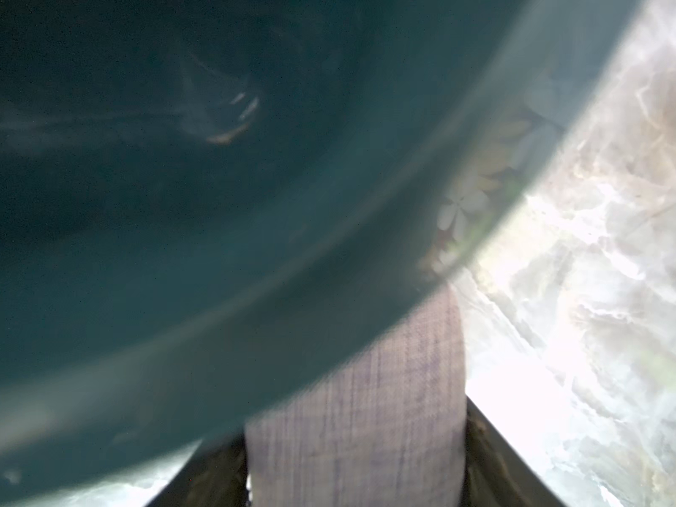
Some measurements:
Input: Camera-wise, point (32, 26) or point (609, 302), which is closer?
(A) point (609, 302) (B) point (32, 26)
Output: (B) point (32, 26)
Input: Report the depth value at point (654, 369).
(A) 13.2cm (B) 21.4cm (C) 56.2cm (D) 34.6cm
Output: (A) 13.2cm
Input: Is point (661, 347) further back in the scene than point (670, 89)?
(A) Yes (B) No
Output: (A) Yes
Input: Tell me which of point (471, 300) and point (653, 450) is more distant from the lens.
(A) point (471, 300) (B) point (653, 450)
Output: (B) point (653, 450)
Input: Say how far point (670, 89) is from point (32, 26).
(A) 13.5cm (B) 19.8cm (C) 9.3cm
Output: (B) 19.8cm
